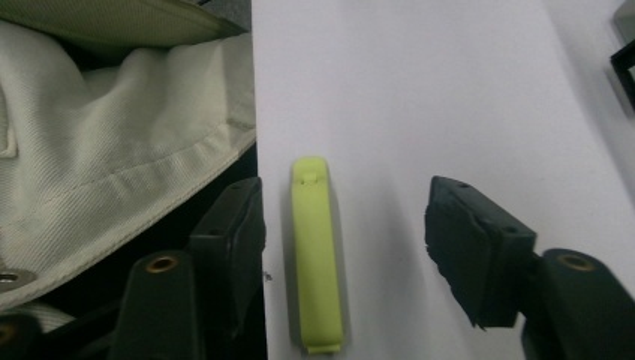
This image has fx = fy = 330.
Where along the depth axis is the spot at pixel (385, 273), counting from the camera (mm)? 115 millimetres.
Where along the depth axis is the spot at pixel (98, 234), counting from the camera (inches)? 5.1 inches.
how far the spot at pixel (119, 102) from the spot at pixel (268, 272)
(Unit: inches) 4.9 inches.
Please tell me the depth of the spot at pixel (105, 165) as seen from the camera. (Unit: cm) 13.9 centimetres.
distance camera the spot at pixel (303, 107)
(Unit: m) 0.138 metres.
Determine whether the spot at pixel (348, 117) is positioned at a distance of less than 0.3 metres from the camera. Yes.
